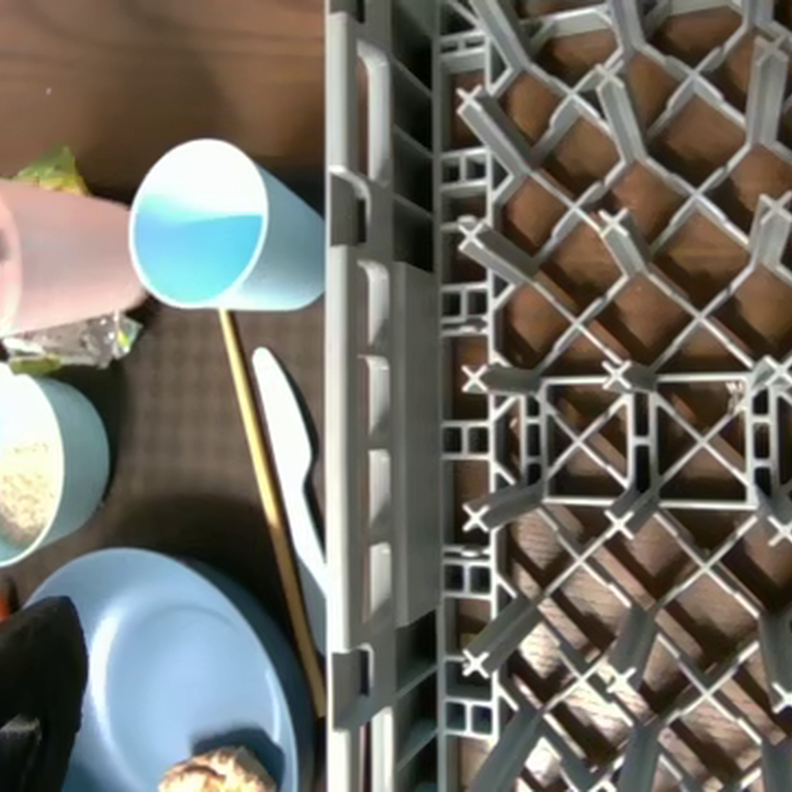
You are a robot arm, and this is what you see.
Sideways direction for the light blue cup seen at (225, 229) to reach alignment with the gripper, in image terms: right.
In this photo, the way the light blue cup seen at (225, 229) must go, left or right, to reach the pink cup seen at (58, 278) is left.
